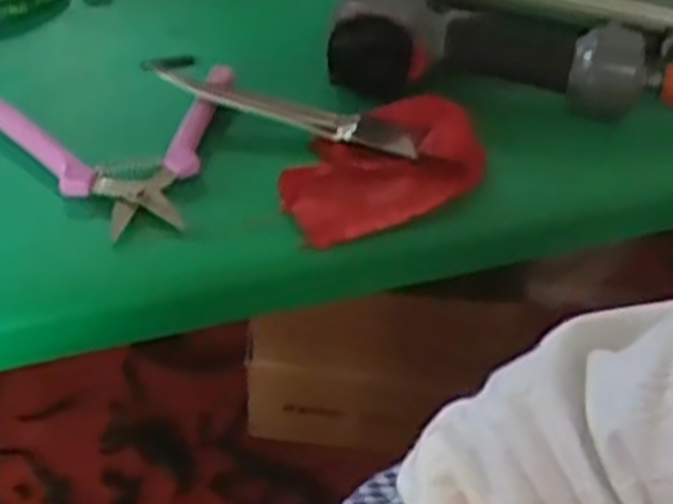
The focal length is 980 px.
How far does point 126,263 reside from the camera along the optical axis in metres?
0.519

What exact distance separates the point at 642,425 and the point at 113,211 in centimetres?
34.9

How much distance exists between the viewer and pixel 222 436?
953mm

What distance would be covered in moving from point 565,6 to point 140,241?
13.48 inches

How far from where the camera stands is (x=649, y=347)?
0.274 metres

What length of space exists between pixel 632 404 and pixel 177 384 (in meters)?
0.795

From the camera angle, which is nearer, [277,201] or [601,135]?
[277,201]

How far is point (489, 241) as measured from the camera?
21.90 inches

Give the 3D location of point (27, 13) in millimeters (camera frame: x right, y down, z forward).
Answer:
(-210, -162, 657)

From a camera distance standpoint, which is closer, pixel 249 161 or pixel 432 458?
pixel 432 458

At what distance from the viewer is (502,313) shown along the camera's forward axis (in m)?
0.822

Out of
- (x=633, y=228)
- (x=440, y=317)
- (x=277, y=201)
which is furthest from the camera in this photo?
(x=440, y=317)

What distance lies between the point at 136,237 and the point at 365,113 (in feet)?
0.514

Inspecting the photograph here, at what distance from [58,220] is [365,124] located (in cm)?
18.7

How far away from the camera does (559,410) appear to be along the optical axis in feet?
0.916

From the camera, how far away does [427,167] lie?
1.822ft

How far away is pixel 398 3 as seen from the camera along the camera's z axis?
0.609 meters

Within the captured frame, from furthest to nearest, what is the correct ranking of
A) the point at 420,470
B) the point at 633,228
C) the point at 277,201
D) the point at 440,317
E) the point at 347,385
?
the point at 347,385, the point at 440,317, the point at 633,228, the point at 277,201, the point at 420,470

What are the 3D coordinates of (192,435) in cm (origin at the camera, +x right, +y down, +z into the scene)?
(-13.9, 17.7, 95.4)

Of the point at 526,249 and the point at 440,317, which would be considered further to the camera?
the point at 440,317

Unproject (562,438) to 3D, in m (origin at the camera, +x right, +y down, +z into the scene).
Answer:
(0.062, 0.051, 0.272)

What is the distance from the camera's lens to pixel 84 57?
0.632m

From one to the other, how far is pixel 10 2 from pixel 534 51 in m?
0.348
